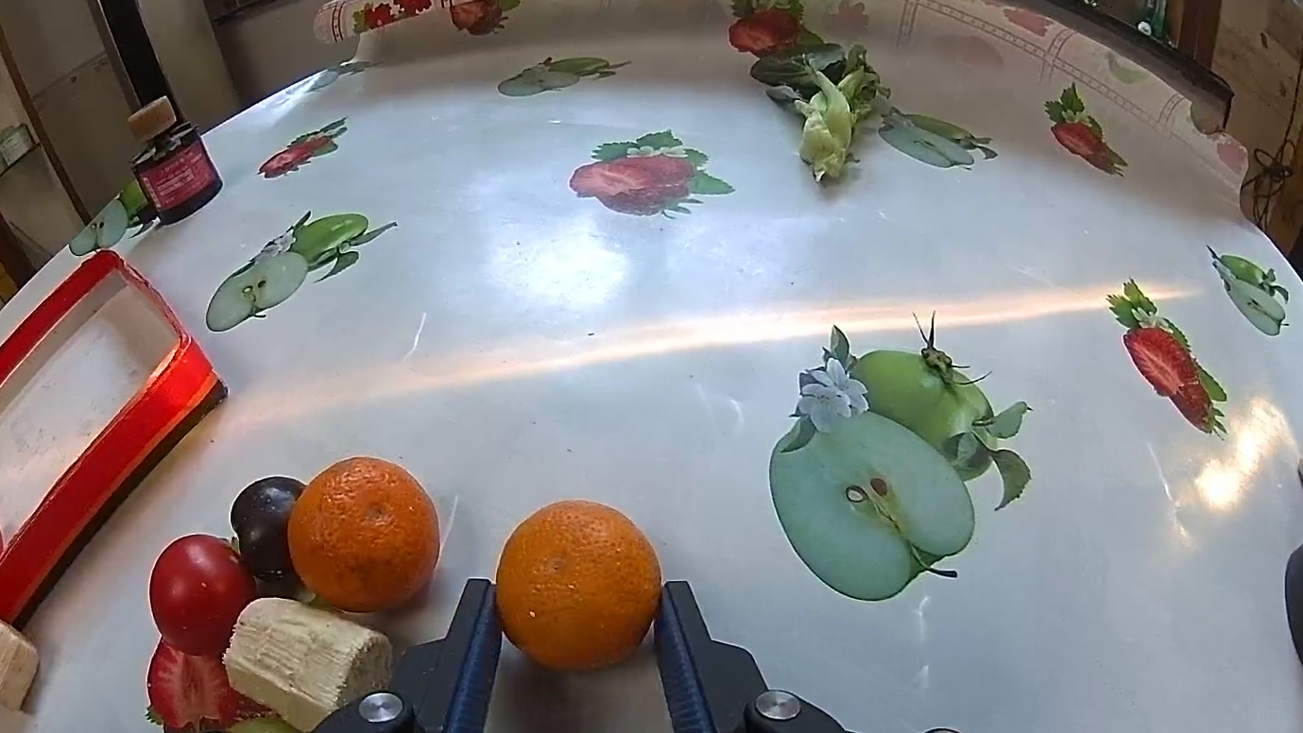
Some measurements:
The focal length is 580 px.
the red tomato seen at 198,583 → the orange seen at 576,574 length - 9.4 centimeters
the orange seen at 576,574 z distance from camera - 10.8 centimeters
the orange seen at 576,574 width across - 3.3 centimeters
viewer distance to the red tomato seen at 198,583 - 11.9 centimeters
